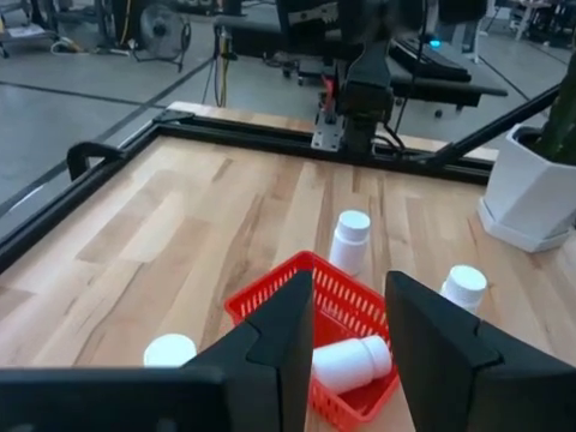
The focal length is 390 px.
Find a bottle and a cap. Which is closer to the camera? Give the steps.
Bottle: at (353, 227), depth ≈ 42.8 cm
Cap: at (172, 349), depth ≈ 27.6 cm
Depths: 27.6 < 42.8
Closer to the camera: cap
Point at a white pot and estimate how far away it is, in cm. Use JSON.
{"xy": [540, 190], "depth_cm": 49.1}
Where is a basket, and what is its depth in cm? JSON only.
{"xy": [351, 310], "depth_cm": 38.6}
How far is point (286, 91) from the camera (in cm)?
352.0
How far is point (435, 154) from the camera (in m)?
0.690
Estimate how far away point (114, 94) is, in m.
3.163
